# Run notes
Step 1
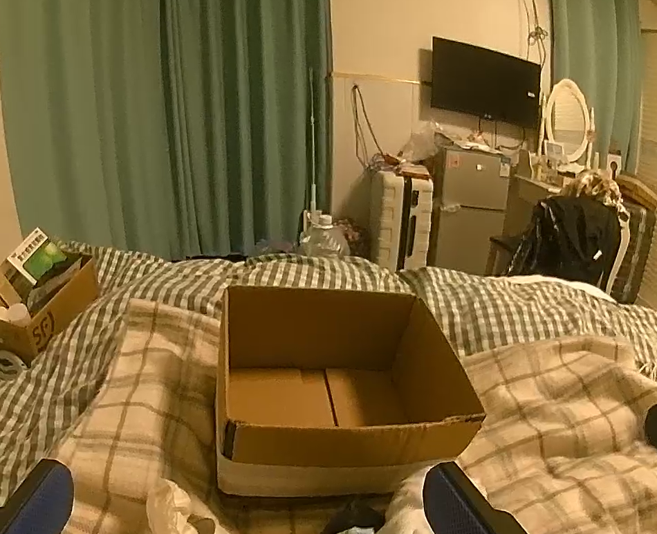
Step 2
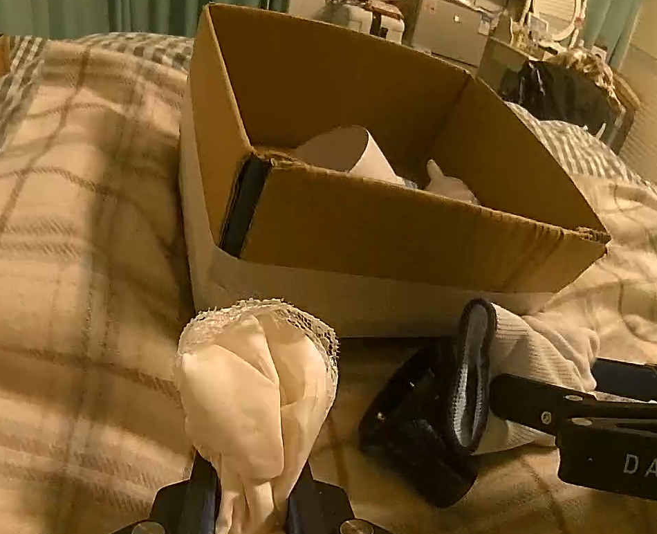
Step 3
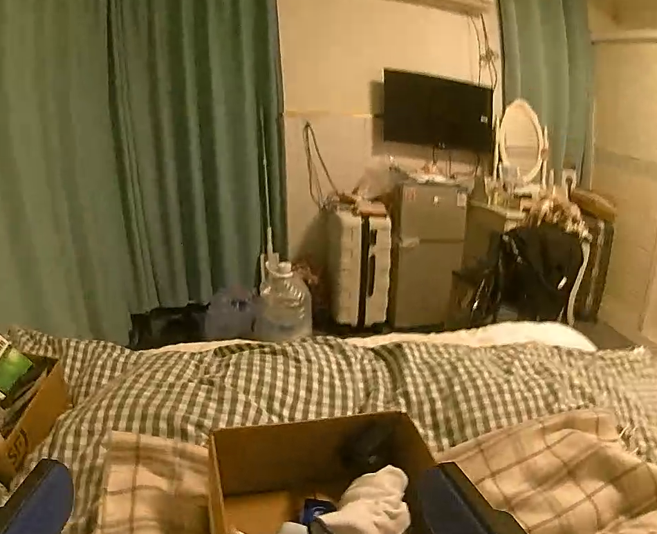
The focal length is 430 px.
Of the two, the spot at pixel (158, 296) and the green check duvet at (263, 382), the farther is the spot at pixel (158, 296).
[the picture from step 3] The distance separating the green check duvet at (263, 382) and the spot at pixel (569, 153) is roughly two hundred ninety-two centimetres.
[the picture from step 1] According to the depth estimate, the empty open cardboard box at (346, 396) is forty-six centimetres from the camera.
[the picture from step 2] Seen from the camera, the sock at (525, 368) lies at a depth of seventeen centimetres.
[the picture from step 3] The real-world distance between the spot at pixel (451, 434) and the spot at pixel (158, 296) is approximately two hundred twenty-five centimetres.
